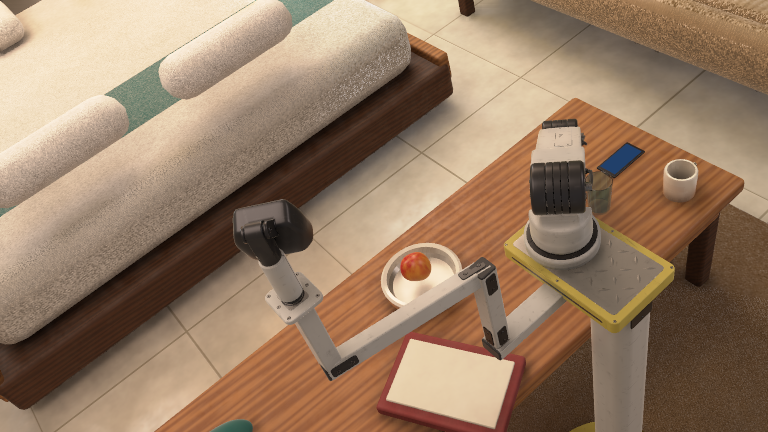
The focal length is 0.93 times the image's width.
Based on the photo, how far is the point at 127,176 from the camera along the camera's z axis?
2.593 metres

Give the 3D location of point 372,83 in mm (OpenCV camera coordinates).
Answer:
(-47, -542, 2924)

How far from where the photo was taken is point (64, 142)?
7.830ft

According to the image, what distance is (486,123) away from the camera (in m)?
3.068

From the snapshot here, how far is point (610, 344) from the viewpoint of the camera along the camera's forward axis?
1310mm

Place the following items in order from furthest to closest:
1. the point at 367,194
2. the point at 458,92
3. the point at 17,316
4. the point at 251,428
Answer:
the point at 458,92 → the point at 367,194 → the point at 17,316 → the point at 251,428

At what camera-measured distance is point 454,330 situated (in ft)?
6.206

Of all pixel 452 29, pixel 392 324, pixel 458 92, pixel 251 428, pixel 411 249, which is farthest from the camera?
pixel 452 29

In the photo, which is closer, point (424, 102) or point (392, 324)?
point (392, 324)

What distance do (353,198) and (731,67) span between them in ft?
4.855

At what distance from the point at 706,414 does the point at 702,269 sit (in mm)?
452

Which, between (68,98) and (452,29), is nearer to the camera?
(68,98)

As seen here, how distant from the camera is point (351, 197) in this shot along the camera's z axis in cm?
296.7

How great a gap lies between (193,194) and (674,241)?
5.440 feet

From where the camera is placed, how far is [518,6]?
3.574 m

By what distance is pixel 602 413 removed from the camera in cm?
155.4

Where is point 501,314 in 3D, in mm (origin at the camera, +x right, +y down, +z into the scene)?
(191, 160, 1160)

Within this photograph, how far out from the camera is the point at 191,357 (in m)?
2.619

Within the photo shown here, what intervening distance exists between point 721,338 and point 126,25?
282.5cm

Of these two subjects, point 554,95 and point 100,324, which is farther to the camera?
point 554,95

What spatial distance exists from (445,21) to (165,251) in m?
1.860

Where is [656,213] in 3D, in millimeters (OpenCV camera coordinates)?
(757, -7, 1985)

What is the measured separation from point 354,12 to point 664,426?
6.376 feet
